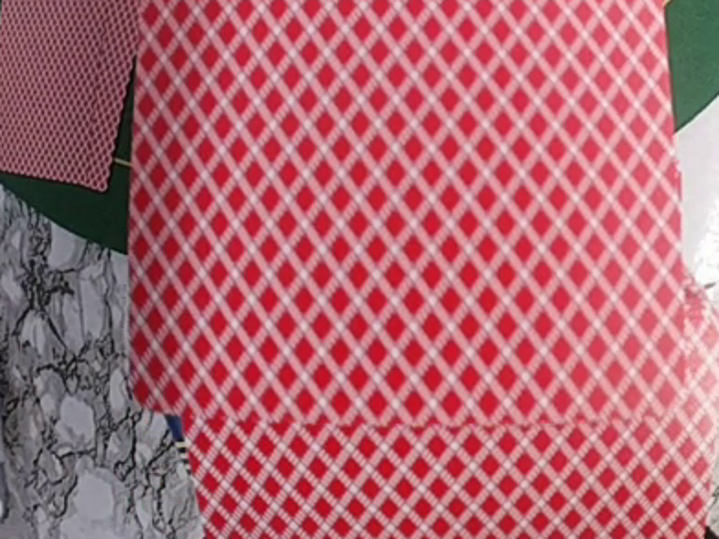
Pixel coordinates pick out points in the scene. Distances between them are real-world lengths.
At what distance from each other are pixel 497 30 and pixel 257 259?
0.034 meters

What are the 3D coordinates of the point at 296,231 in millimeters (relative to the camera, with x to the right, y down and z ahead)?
(-6, -4, 63)

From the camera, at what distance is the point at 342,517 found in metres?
0.069

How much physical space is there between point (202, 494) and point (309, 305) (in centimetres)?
2.8

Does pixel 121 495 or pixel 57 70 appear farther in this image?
pixel 121 495

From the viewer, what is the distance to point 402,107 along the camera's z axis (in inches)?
2.36

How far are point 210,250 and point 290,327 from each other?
0.038 ft

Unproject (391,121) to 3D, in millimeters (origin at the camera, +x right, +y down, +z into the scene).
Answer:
(3, -15, 60)

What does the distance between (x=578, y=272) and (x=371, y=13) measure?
3.4 centimetres

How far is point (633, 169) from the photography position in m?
0.058

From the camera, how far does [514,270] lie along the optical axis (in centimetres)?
6.1

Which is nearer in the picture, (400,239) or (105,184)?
(400,239)

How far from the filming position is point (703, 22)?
0.601 ft

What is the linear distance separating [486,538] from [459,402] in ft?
0.060

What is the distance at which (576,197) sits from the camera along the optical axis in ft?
0.194

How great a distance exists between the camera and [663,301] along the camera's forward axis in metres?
0.059

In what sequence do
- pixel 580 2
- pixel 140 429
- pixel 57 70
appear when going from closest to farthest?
pixel 580 2
pixel 57 70
pixel 140 429

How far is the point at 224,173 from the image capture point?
6.3cm

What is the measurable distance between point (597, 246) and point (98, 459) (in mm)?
281

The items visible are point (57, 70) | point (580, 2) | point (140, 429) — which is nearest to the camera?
point (580, 2)

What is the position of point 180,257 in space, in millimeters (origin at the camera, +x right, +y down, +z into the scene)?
(-19, -1, 65)

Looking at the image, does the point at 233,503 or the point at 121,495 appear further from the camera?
the point at 121,495

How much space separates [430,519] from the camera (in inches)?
2.66
